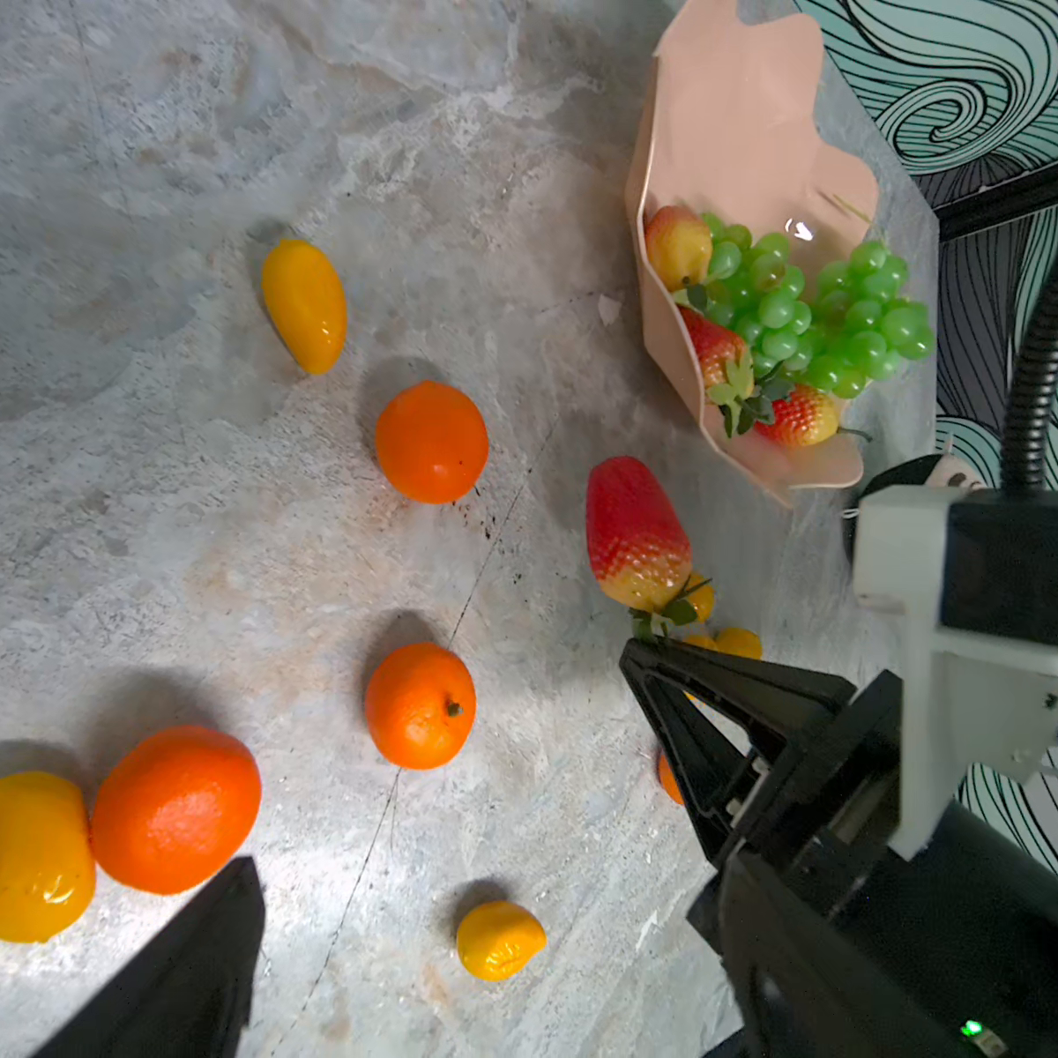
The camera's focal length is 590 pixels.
Q: What's your best estimate of how long the red strawberry near (638, 541) is?
a. 44.6 centimeters
b. 6.3 centimeters
c. 12.1 centimeters
d. 23.2 centimeters
A: b. 6.3 centimeters
Q: Width of the tangerine near (432, 435) please.
a. 8.8 centimeters
b. 4.1 centimeters
c. 18.7 centimeters
d. 1.9 centimeters
A: b. 4.1 centimeters
Q: Do you know how wide the red strawberry near (638, 541) is?
a. 18.8 centimeters
b. 1.8 centimeters
c. 8.6 centimeters
d. 3.9 centimeters
A: d. 3.9 centimeters
Q: Range to the red strawberry near (638, 541)?
a. 23.9 centimeters
b. 36.5 centimeters
c. 15.6 centimeters
A: a. 23.9 centimeters
Q: What's the depth of the tangerine near (432, 435) in this frame?
a. 4.7 centimeters
b. 9.9 centimeters
c. 20.9 centimeters
d. 44.1 centimeters
A: c. 20.9 centimeters
